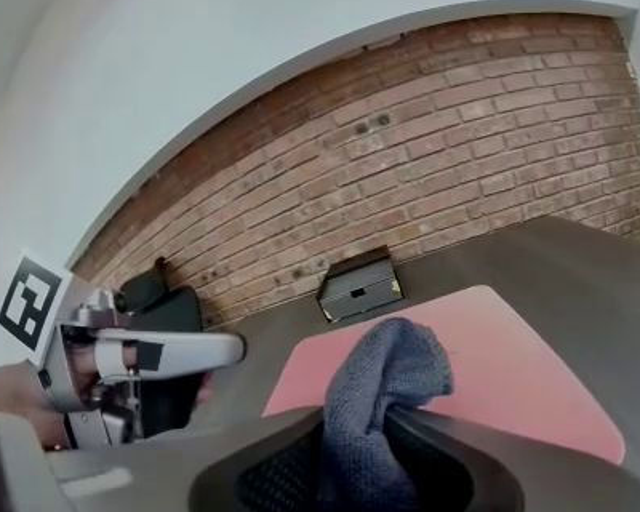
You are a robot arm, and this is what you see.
[request] i need the depth for the cloth near x=376, y=416
Measure in centimetres. Reply in plain English.
[reply] The camera is separated from the cloth near x=376, y=416 by 8.0 centimetres.
[request] does the spot at x=172, y=351 exceed 20 centimetres in distance from the camera
Write 1 for yes and 0 for no.
[reply] 0
[request] Which one is more distant from the lens: the spot at x=536, y=96 or the spot at x=296, y=480? Reply in plain English.
[reply] Of the spot at x=536, y=96 and the spot at x=296, y=480, the camera is farther from the spot at x=536, y=96.
[request] Which one is closer to the lens, the spot at x=565, y=268 or the spot at x=279, y=431, in this image? Reply in plain English.
[reply] In the depth comparison of the spot at x=565, y=268 and the spot at x=279, y=431, the closer one is the spot at x=279, y=431.
[request] Work out how far the spot at x=276, y=378 is from the camera's viewpoint. Measure in centimetres. Reply in plain English.
[reply] The z-distance from the camera to the spot at x=276, y=378 is 45.0 centimetres.
[request] Give the depth of the spot at x=484, y=77 relative to the camera. Measure in centimetres. Reply in plain English.
[reply] Looking through the camera, the spot at x=484, y=77 is about 55.5 centimetres away.
[request] How far is the cloth near x=376, y=416 from the spot at x=276, y=378 in centimetres? Reply in plain English.
[reply] From the cloth near x=376, y=416 to the spot at x=276, y=378 it is 42.7 centimetres.
